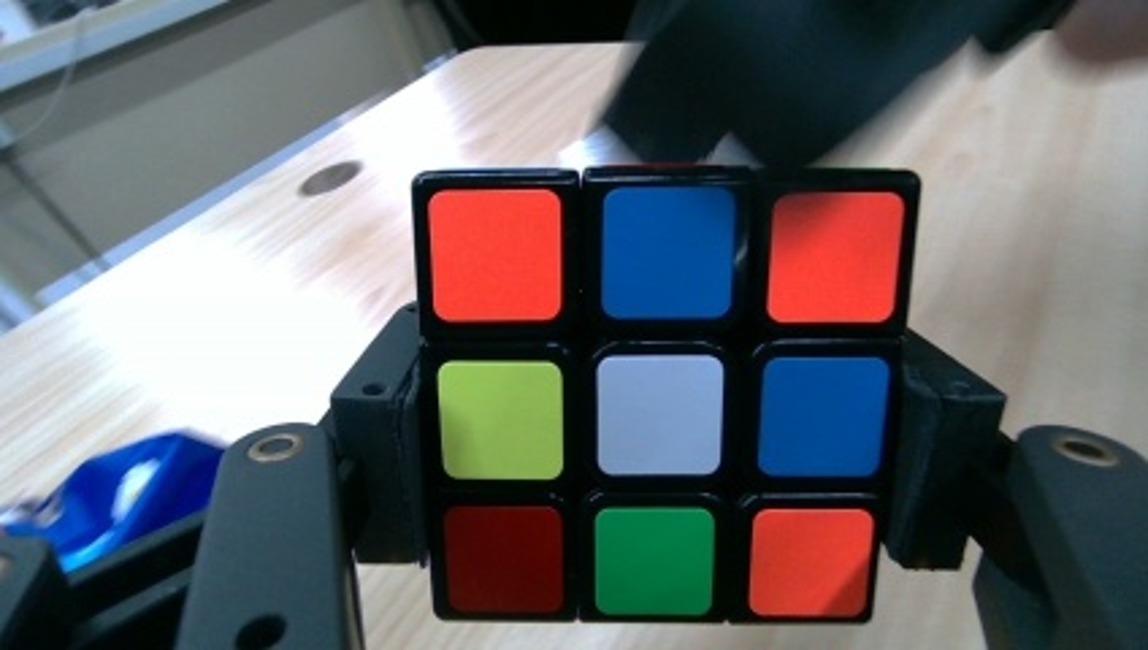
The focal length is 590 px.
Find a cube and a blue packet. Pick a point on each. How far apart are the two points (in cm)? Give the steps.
Cube: at (659, 394), depth ≈ 7.7 cm
Blue packet: at (115, 494), depth ≈ 19.4 cm
Offset in the image plane ≈ 17.1 cm
Depth offset = 19.4 − 7.7 = 11.7 cm
Total distance = √(offset in the image plane² + depth offset²) = √(17.1² + 11.7²) = 20.7 cm
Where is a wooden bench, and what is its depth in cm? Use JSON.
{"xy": [204, 272], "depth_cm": 37.5}
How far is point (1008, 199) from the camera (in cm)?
24.2
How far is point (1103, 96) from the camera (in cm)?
27.9
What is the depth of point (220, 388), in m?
0.28
